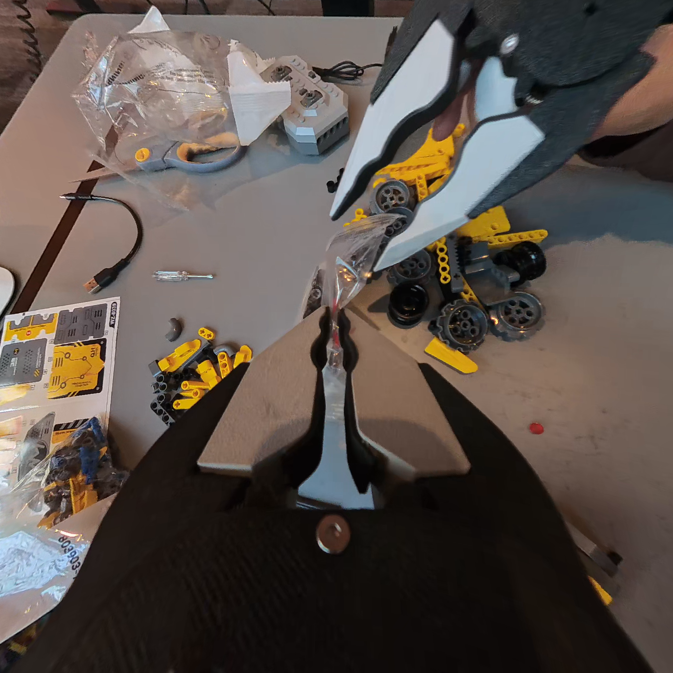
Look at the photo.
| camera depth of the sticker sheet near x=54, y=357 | 27 centimeters |
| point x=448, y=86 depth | 13 centimeters |
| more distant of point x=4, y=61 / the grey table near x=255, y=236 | point x=4, y=61 |
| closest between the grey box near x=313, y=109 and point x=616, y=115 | point x=616, y=115 |
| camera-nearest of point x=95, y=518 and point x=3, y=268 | point x=95, y=518 |
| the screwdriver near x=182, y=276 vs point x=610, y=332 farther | the screwdriver near x=182, y=276 |
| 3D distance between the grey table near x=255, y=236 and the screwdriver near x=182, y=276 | 8 centimeters |
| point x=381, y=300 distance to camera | 24 centimeters |
